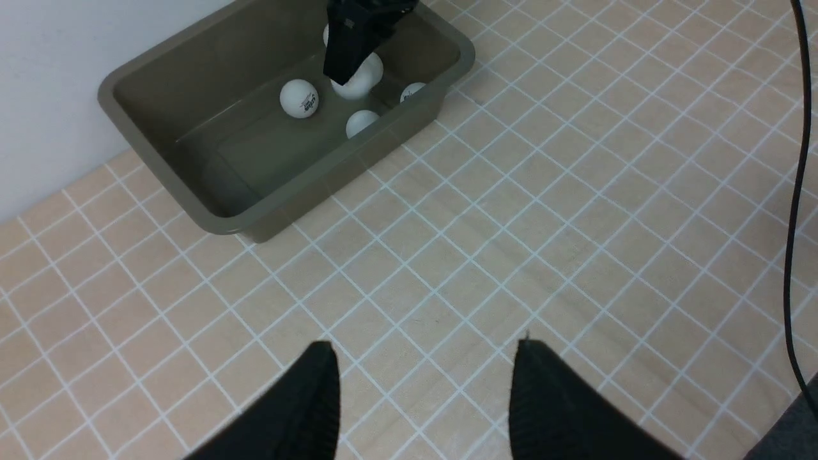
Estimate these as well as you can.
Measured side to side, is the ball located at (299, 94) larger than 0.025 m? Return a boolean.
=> true
